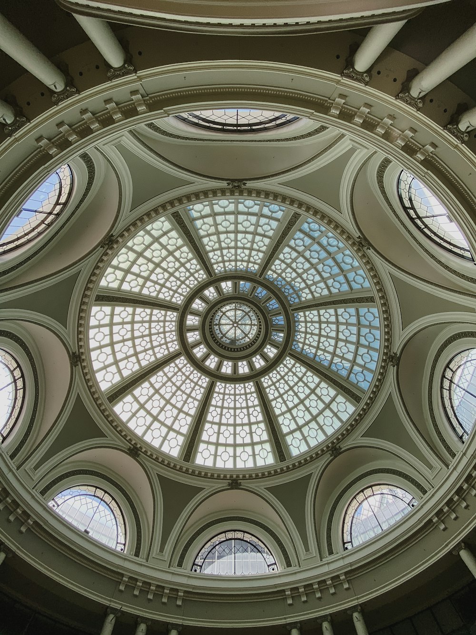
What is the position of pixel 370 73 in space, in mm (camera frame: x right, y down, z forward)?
(2855, -5249, 8852)

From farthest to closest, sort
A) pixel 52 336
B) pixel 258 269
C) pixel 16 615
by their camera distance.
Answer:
pixel 258 269 → pixel 52 336 → pixel 16 615

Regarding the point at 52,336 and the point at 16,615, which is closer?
the point at 16,615

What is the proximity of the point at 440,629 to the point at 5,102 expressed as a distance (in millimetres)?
19128

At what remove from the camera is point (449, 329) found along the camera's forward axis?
1683 cm

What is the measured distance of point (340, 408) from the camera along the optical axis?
2194 cm

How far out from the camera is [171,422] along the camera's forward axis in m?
23.2

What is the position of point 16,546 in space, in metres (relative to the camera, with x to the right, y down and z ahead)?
(-7.15, 7.40, 13.28)

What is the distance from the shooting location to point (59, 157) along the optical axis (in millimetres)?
9477

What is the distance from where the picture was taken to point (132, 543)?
1814 centimetres

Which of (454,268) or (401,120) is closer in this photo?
(401,120)

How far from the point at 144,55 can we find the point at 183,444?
61.1 ft

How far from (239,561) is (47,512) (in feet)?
29.3

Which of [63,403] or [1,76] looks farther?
[63,403]

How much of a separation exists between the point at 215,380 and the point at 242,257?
738 cm

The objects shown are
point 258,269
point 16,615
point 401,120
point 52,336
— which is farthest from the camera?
point 258,269

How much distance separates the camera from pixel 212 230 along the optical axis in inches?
835

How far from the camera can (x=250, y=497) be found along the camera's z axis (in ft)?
67.6

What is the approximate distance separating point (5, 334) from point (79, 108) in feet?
35.0

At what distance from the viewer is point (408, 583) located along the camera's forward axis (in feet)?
45.9

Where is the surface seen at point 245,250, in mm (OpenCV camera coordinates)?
(424, -3600, 22203)

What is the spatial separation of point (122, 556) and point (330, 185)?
16941mm

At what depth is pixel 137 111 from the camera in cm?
971
